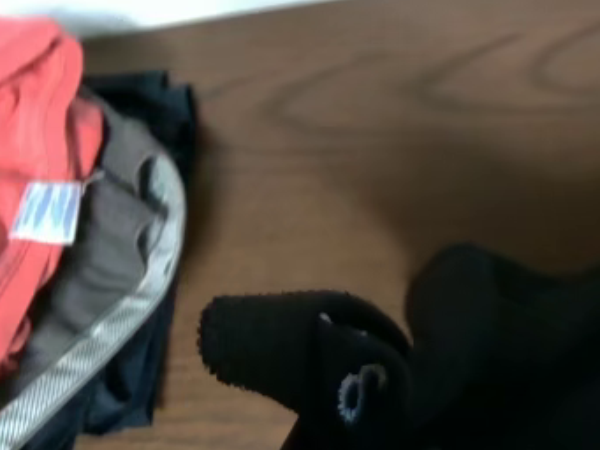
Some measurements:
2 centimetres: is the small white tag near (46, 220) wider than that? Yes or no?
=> yes
